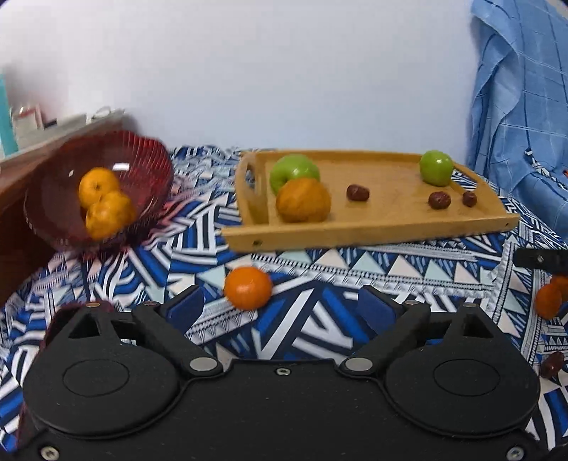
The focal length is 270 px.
**Question:** Please compute the straight-line distance between the spot at pixel (310, 316) and the spot at pixel (468, 87). Give it in cm. Reply in plain English.
**Answer:** 76.1 cm or so.

**Question:** Can you tell how far the spot at pixel (326, 68) is from the camera? Give it in cm. Reply in plain English.
**Answer:** It's 52.7 cm away.

**Question:** Please identify which of the spot at pixel (397, 37) and the spot at pixel (310, 316) is nearest the camera. Reply in plain English.
**Answer:** That would be the spot at pixel (310, 316).

**Question:** The spot at pixel (397, 37) from the spot at pixel (434, 245), distance? Give it in cm. Reply in plain English.
**Answer:** Somewhere around 53.9 cm.

**Question:** the depth at the spot at pixel (434, 245)? Give it in cm. Reply in plain English.
**Answer:** It's 24.8 cm away.

